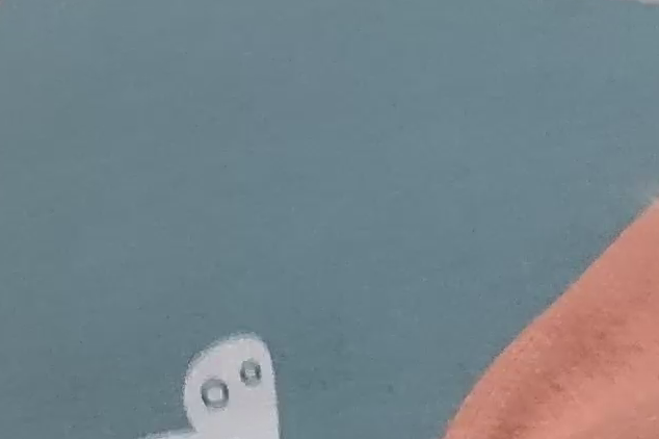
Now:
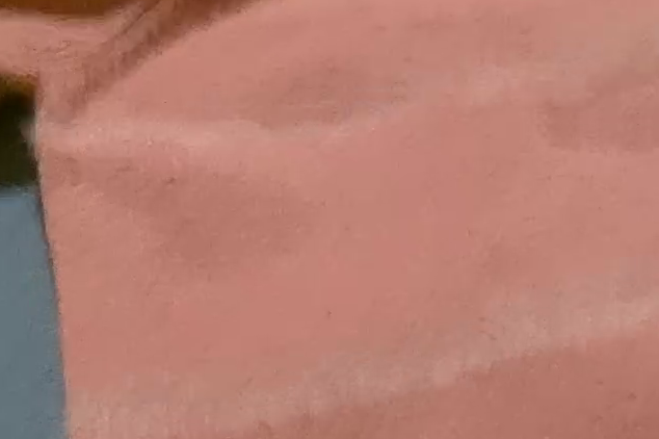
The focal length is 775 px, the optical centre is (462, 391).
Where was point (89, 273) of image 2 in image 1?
out of view
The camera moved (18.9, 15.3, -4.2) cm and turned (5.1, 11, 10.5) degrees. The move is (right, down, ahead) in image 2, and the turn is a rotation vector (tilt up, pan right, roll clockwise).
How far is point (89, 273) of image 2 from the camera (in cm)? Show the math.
Match in image 1: out of view, so can't triangulate
Depth ≈ 17.7 cm
